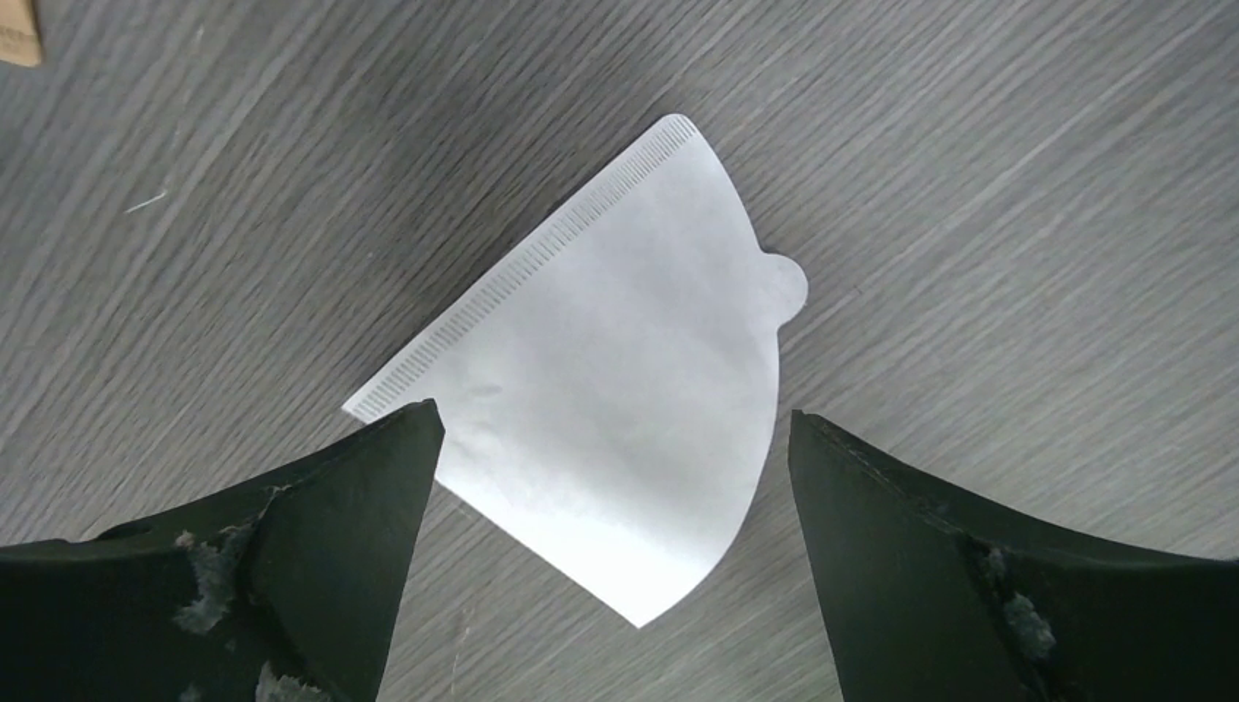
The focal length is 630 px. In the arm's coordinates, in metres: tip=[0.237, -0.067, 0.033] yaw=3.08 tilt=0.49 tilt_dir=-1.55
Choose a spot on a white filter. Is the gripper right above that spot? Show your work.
White filter: at (595, 364)
Spot straight below the gripper: (616, 381)
Error right in the image: about -0.005 m
Error up in the image: about 0.005 m
Image right, in the arm's axes = (cos(yaw), sin(yaw)) = (cos(3.08), sin(3.08)) = (-0.998, 0.062)
Image up, in the arm's axes = (-sin(yaw), cos(yaw)) = (-0.062, -0.998)
Move = error right * image right + error up * image up = -0.005 * (-0.998, 0.062) + 0.005 * (-0.062, -0.998) = (0.005, -0.005) m
New position = tip + move = (0.237, -0.067) + (0.005, -0.005) = (0.242, -0.072) m
Length of the move = sqrt(0.005^2 + (-0.005)^2) = 0.007 m
Lined up (within 0.02 m)? 0.007 < 0.02, so yes
